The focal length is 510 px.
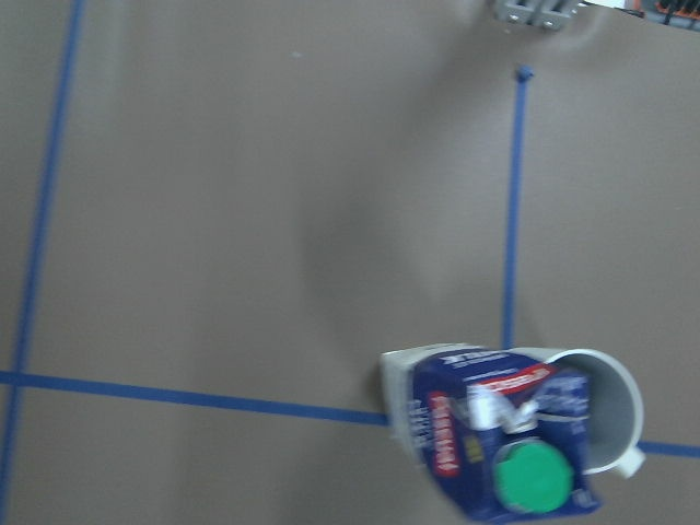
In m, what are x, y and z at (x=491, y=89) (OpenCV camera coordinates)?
(0.129, -0.162, 0.466)

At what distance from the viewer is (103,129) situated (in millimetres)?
424

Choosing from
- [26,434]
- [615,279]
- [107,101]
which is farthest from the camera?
[615,279]

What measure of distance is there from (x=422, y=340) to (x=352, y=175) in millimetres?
155

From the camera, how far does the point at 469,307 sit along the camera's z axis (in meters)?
0.44

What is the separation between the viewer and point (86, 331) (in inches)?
15.98

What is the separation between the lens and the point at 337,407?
0.42m

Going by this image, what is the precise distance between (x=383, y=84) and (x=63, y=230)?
29.7cm

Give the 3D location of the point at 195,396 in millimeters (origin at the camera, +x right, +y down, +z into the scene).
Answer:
(-125, 105, 409)

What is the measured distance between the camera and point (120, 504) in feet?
1.29

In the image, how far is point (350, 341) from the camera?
0.43 meters

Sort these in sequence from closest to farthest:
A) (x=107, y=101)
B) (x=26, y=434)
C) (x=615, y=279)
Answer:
(x=26, y=434) → (x=107, y=101) → (x=615, y=279)

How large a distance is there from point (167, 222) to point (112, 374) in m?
0.13

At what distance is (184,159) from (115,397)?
0.20 metres

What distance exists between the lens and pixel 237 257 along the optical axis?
0.42 meters

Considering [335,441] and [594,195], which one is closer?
[335,441]

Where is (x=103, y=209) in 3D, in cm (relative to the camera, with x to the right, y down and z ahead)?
(-20.3, -4.6, 41.8)

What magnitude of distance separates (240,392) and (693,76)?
518 mm

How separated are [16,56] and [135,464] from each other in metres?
0.35

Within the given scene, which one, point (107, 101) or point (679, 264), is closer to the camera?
point (107, 101)

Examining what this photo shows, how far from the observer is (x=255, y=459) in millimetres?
409

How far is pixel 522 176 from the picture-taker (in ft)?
1.51
